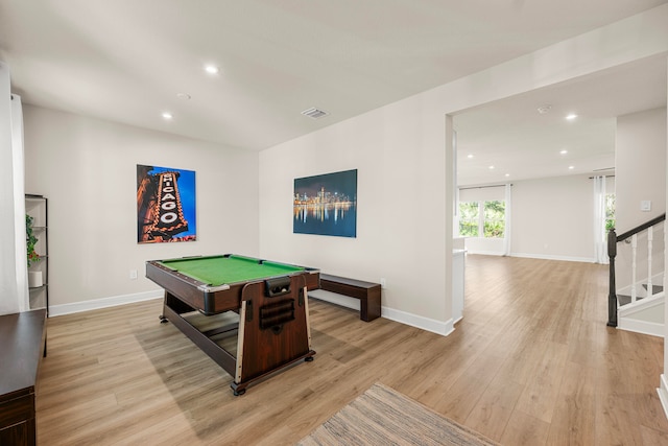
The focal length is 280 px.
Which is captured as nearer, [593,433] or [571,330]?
[593,433]

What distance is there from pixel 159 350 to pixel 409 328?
8.57 feet

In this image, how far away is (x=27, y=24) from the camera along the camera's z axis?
6.72 feet

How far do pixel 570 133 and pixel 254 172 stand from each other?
18.2 feet

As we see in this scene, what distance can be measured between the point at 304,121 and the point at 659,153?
4.58m

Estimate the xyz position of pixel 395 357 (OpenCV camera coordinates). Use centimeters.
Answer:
(56, 123, 254)

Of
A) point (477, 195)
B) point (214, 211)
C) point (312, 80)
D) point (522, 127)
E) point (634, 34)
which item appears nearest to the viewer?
point (634, 34)

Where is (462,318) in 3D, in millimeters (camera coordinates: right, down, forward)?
(1664, 1226, 3592)

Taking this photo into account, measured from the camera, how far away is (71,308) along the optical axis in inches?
146

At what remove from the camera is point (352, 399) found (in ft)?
6.42

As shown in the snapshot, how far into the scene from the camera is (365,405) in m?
1.87

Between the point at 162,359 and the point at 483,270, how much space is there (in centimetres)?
703

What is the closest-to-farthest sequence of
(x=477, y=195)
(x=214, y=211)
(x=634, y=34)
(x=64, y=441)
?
1. (x=64, y=441)
2. (x=634, y=34)
3. (x=214, y=211)
4. (x=477, y=195)

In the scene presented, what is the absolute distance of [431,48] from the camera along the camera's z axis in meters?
2.38

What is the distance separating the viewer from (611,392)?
2.03 metres

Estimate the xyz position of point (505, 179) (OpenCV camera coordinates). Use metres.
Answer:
(5.56, -1.42, 9.02)

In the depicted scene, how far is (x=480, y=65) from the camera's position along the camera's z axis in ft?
8.60

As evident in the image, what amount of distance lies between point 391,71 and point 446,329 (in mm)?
2751

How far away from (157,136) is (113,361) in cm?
337

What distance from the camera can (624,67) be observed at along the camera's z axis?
2.07 metres

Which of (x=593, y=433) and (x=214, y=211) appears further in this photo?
(x=214, y=211)

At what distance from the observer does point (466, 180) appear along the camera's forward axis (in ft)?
30.1

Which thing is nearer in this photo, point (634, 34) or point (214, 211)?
point (634, 34)
